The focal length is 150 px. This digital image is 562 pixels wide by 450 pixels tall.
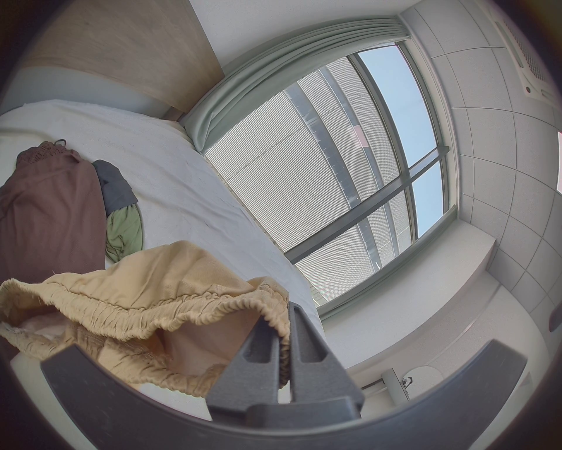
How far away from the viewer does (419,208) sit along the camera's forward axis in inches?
61.08

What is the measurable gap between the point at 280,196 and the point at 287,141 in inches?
18.62

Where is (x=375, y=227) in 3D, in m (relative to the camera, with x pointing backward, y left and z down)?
(-1.544, -1.080, 0.016)

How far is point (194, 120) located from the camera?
809mm

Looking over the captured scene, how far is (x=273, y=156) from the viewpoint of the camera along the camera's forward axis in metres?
1.16

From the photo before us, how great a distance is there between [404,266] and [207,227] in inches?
93.78

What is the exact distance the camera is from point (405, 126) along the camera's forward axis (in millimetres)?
1168

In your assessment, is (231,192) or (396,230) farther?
(396,230)

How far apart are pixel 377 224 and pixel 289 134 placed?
4.345 ft

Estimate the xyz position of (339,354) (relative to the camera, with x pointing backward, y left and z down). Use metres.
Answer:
(-1.389, -0.708, 1.536)

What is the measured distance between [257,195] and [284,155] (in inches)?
15.94

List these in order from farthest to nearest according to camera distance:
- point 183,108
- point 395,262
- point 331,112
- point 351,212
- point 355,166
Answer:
point 395,262, point 351,212, point 355,166, point 331,112, point 183,108

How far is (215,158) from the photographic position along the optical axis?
1.08 metres

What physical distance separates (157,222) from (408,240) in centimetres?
258.2

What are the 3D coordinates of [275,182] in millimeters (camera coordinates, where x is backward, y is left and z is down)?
(-1265, 43, -365)

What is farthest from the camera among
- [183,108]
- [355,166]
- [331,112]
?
[355,166]

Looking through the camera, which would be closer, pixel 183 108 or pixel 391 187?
pixel 183 108

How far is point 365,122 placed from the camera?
1.14 metres

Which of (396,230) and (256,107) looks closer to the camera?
(256,107)

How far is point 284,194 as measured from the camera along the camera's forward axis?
1.33m

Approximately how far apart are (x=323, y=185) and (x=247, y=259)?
1.00 metres

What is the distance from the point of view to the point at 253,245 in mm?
941

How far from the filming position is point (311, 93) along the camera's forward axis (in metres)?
0.97
